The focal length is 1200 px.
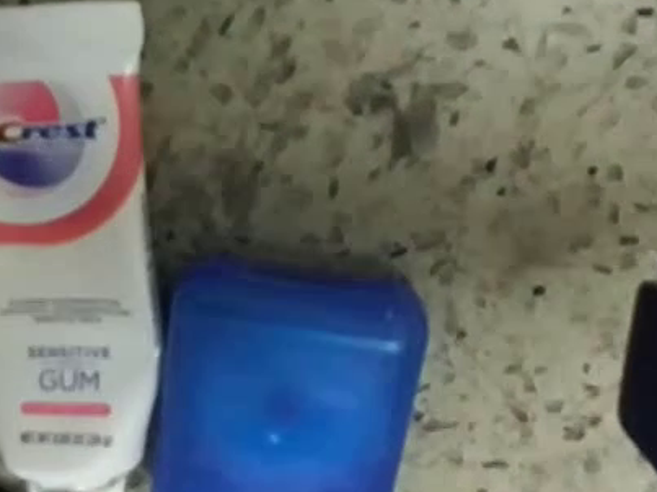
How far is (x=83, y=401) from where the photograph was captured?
20.8 cm

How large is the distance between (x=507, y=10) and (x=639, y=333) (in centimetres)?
5.2

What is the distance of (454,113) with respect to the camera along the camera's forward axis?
0.642ft

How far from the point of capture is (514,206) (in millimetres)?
203

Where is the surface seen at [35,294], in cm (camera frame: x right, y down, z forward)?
(-5.0, 0.9, 20.1)

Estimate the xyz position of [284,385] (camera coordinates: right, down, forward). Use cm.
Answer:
(-0.8, 2.3, 19.8)

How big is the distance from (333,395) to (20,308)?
55mm

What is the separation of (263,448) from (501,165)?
6.0cm

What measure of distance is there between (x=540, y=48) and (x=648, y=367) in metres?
0.05

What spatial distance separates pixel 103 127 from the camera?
0.19m

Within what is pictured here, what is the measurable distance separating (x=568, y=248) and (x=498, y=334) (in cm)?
1.9

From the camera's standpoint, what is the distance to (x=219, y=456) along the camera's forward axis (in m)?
0.20

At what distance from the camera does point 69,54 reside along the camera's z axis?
187mm

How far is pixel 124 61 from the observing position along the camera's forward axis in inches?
7.40

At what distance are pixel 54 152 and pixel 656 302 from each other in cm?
9.2

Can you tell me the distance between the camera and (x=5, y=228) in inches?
7.75

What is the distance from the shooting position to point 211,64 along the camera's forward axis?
0.19 metres

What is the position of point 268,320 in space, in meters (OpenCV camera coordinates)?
(-0.010, 0.012, 0.194)
